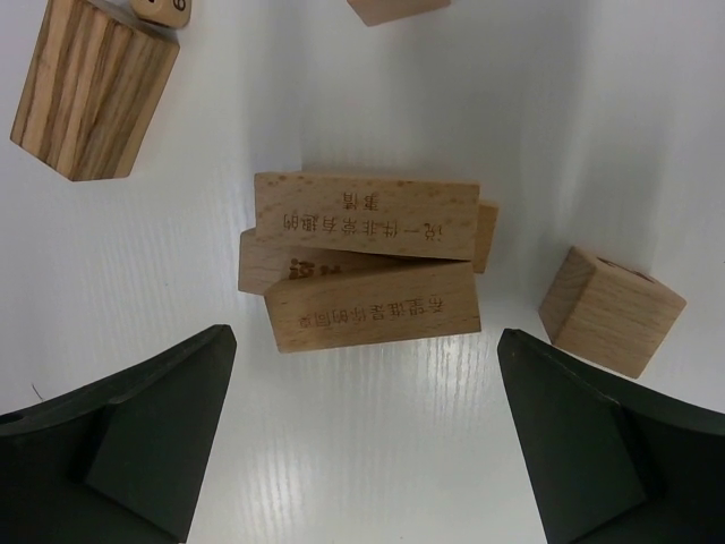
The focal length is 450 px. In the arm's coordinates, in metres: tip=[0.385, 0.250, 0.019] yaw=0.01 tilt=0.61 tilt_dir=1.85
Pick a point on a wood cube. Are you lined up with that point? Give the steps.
Wood cube: pixel (605, 312)
Spot straight below the gripper: (366, 333)
Gap right in the image: about 0.076 m
Gap up in the image: about 0.014 m
Image right, in the arm's axes = (cos(yaw), sin(yaw)) = (cos(0.01), sin(0.01)) = (1.000, 0.010)
Image up, in the arm's axes = (-sin(yaw), cos(yaw)) = (-0.010, 1.000)
Move = gap right * image right + gap up * image up = 0.076 * (1.000, 0.010) + 0.014 * (-0.010, 1.000) = (0.076, 0.015) m
New position = tip + move = (0.385, 0.250) + (0.076, 0.015) = (0.461, 0.265) m
Length of the move = sqrt(0.076^2 + 0.015^2) = 0.077 m
Lined up (within 0.02 m)? 0.077 >= 0.02, so no
